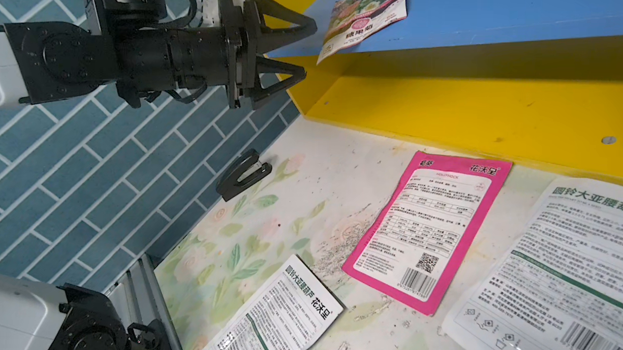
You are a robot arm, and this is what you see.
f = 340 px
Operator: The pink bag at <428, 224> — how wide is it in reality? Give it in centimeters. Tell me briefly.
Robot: Looks like 10 centimeters.
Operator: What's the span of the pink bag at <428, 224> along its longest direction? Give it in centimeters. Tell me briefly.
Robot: around 17 centimeters
